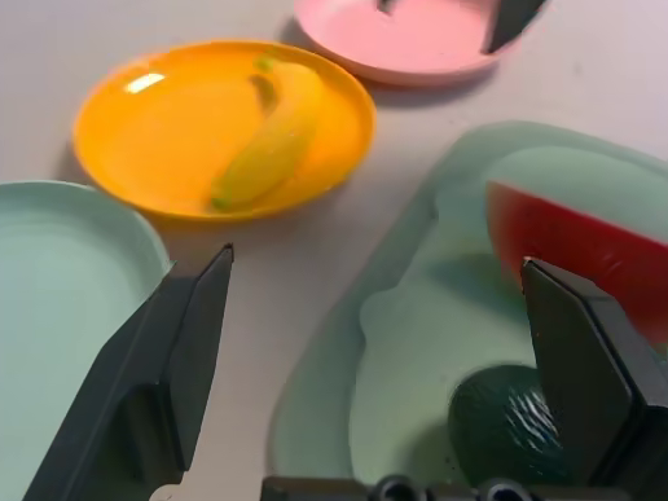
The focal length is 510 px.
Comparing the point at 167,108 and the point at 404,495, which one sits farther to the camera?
the point at 167,108

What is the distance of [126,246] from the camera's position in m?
0.275

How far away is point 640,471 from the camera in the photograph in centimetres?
8.3

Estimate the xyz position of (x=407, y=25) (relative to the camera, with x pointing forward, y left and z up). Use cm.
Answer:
(45.1, -6.5, 20.1)

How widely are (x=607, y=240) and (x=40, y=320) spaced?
0.266 meters

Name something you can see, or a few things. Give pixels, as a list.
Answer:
- yellow banana (266, 135)

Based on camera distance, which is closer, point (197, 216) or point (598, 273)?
point (598, 273)

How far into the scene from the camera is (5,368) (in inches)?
9.60

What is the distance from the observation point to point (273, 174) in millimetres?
306

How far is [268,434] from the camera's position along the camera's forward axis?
0.218 m

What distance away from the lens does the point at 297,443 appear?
0.214 meters

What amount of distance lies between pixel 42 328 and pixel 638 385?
0.867 ft

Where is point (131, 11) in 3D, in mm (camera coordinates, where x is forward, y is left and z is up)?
(481, 193, 228)

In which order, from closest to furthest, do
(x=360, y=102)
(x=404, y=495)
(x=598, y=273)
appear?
1. (x=404, y=495)
2. (x=598, y=273)
3. (x=360, y=102)

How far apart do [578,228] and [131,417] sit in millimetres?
180

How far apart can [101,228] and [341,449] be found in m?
0.179

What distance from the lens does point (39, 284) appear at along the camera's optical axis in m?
0.275

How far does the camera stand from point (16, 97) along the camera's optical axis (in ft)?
1.280
